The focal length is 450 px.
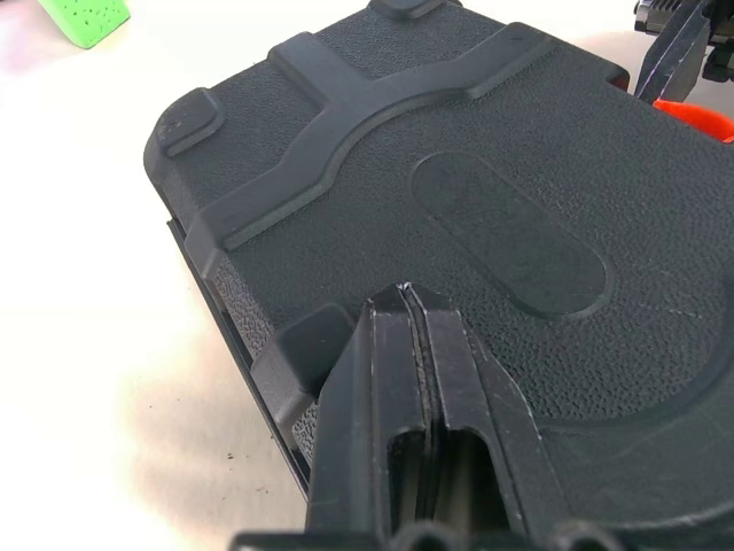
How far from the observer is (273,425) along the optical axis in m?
0.116

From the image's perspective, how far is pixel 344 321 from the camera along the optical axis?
107mm

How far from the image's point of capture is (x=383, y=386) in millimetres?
62

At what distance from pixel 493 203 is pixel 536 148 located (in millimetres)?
23

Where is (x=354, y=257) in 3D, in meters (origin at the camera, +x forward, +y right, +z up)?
(0.120, -0.003, 0.005)

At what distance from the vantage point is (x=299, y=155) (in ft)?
0.461

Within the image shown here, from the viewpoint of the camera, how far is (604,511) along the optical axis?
7.4 centimetres

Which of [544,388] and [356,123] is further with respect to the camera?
[356,123]

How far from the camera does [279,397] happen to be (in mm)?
104

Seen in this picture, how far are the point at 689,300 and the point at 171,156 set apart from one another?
155 mm

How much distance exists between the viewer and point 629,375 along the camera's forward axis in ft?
0.301

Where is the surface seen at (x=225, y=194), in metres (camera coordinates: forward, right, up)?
(0.139, -0.044, 0.025)

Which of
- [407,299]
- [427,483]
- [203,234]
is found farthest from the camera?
[203,234]

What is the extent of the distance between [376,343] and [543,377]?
45 mm

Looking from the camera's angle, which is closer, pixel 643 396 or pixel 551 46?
pixel 643 396

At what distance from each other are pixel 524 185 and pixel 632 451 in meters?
0.070

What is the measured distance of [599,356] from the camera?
0.313ft

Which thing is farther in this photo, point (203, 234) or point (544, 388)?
point (203, 234)

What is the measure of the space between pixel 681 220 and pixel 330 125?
0.101m

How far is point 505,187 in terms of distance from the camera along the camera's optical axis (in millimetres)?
123

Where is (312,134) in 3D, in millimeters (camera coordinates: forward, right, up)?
(145, -18, 45)

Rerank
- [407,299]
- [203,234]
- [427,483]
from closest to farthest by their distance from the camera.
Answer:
[427,483] → [407,299] → [203,234]

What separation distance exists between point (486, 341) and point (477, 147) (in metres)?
0.061
